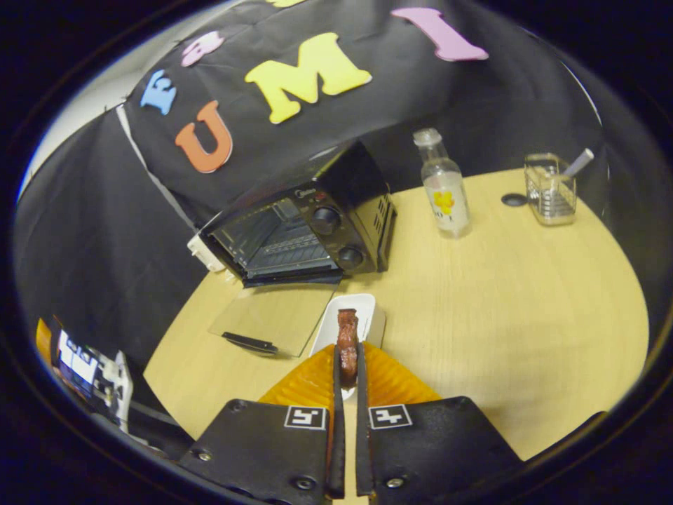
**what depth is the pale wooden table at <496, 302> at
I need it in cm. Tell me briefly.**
22 cm from the camera.

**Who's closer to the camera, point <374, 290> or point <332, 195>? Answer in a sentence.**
Point <332, 195> is nearer the lens.

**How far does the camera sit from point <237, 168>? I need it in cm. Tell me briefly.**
Somewhere near 72 cm.

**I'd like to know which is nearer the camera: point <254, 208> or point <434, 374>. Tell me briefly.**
point <434, 374>

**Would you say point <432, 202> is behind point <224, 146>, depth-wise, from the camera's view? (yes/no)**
no

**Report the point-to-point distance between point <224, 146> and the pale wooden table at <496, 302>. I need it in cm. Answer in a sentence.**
I'd say 91 cm.

